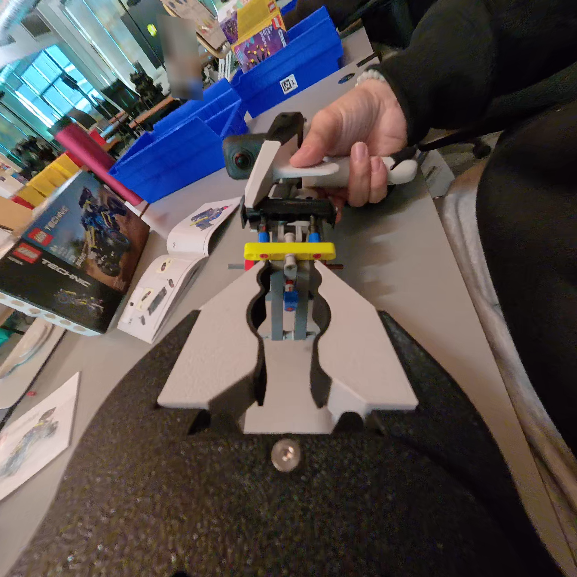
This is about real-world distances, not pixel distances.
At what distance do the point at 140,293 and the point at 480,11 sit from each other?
0.480 m

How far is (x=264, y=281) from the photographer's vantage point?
12.3 cm

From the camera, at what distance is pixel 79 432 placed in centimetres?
26.6

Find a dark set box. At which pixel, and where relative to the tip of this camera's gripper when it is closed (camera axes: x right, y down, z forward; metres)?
(68, 249), offset (-0.309, -0.040, 0.188)

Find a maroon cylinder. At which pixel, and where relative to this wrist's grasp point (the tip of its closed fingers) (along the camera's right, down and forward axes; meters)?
(90, 156), offset (-0.472, -0.301, 0.425)

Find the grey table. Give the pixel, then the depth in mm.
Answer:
[406,281], 193 mm

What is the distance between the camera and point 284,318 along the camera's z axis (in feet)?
0.706

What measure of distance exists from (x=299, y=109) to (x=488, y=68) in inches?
15.24

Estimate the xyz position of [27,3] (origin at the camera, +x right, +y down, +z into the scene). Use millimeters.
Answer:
(-4896, -5341, 4541)

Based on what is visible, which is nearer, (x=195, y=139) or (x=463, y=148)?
(x=195, y=139)

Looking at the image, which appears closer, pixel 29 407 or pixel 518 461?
pixel 518 461

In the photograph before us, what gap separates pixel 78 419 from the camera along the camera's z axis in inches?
11.02

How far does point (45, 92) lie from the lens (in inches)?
195.73

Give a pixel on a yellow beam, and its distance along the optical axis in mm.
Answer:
(288, 251), 145 mm

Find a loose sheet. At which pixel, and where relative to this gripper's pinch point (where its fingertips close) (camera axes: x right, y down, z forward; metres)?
[31, 437], offset (-0.314, 0.196, 0.143)

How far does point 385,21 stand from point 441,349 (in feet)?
3.564

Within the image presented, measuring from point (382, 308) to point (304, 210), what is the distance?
97 mm

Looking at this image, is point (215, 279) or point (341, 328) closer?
point (341, 328)

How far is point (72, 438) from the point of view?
0.266 meters

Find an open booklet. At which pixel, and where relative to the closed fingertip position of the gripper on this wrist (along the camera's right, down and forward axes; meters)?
(175, 290), offset (-0.149, 0.017, 0.166)

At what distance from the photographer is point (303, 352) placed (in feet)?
0.653

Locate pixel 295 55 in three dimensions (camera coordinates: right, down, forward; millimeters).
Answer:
(18, -573, 595)

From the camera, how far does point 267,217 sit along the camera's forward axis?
6.29 inches
